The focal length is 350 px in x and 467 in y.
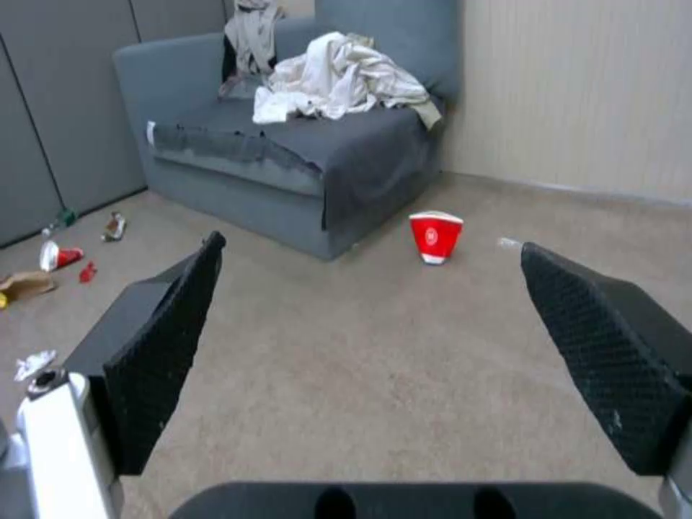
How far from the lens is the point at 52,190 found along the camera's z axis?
1658 millimetres

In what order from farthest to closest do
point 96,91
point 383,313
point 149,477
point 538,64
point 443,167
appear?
point 96,91 > point 443,167 > point 538,64 > point 383,313 > point 149,477

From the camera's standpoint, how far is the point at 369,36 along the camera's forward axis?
136.6 centimetres

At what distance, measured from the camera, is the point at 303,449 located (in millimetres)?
633

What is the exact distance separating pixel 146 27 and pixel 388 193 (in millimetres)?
1487

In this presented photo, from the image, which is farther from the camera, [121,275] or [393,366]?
[121,275]

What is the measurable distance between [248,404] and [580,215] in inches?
42.79

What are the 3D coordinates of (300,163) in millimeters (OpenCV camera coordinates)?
(-130, -211, 994)

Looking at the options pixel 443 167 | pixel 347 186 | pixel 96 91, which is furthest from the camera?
pixel 96 91

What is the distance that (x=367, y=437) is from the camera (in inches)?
24.93

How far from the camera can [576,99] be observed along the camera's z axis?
1169 millimetres

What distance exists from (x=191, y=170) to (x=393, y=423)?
1259 mm

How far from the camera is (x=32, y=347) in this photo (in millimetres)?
989

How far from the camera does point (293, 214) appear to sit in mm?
1133

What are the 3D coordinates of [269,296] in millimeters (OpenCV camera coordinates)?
(-223, 72, 1019)

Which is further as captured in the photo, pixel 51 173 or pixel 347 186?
pixel 51 173

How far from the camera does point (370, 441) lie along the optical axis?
62.7 cm

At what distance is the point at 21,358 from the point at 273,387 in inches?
29.77

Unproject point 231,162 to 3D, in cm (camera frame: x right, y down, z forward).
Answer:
(-40.8, -26.5, 123.7)

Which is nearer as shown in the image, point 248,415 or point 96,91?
point 248,415

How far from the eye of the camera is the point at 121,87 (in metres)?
1.692

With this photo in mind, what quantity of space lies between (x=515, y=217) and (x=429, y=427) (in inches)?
30.02

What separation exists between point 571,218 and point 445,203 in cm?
40.8
